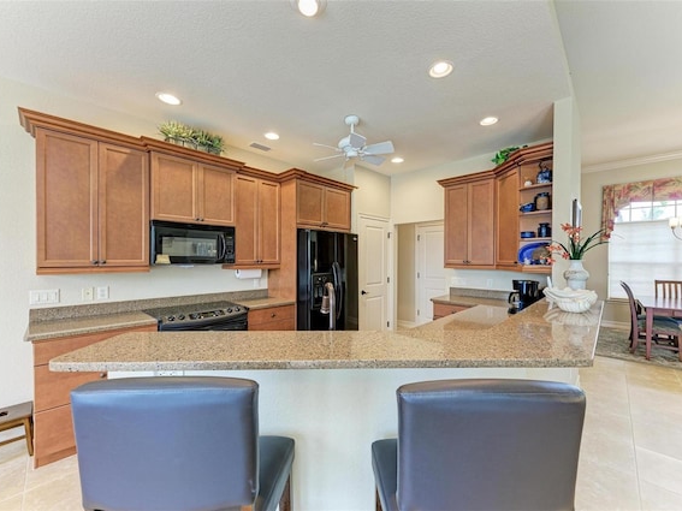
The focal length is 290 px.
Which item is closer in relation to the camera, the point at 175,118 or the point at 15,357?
the point at 15,357

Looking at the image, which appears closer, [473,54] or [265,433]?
[265,433]

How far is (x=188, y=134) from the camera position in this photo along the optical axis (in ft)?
9.74

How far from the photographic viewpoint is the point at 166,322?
2540 millimetres

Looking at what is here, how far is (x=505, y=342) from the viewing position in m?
1.24

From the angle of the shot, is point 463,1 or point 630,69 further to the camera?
point 630,69

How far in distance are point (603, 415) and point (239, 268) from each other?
3895mm

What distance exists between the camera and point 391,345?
47.1 inches

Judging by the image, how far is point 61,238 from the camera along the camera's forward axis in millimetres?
2333

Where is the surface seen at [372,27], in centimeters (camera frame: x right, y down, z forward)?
(20, -142, 179)

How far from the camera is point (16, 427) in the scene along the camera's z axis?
2.29 meters

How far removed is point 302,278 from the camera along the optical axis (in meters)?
3.59

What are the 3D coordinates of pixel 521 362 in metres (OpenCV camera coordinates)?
(0.65, 0.38, 1.02)

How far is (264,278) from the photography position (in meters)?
3.93

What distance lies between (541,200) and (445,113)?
136 centimetres

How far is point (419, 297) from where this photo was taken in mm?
5608

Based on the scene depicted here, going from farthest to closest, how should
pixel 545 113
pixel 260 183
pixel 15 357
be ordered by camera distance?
pixel 260 183, pixel 545 113, pixel 15 357

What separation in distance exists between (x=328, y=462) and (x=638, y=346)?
5.31 meters

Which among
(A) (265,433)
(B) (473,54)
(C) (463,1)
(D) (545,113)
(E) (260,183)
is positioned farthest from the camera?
(E) (260,183)

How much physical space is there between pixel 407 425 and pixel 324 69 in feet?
7.76

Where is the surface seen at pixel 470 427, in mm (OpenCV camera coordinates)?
(329, 434, 721)

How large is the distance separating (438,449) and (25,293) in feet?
10.7

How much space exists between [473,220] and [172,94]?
352 centimetres
